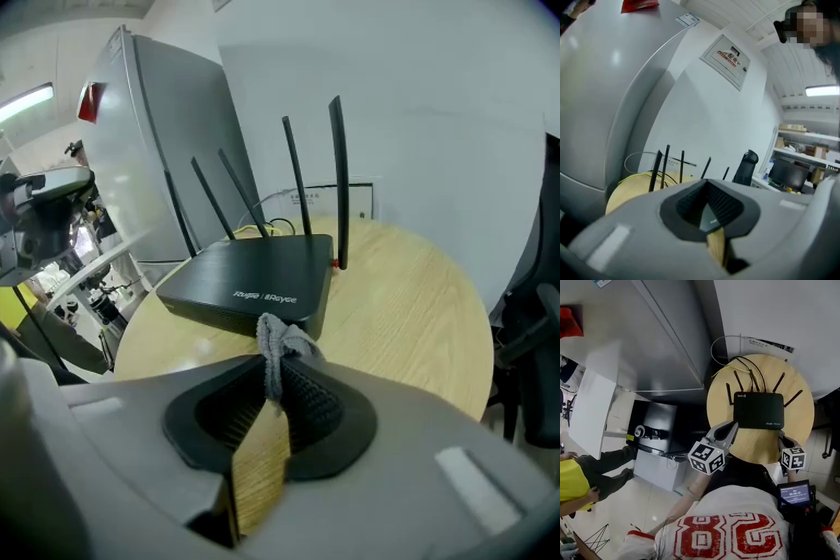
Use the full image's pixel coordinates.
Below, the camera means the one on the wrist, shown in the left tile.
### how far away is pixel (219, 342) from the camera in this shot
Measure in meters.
0.171 meters

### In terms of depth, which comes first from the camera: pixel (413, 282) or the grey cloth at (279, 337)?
The grey cloth at (279, 337)

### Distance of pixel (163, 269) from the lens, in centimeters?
56.5 centimeters

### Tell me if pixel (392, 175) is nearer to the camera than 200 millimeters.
No

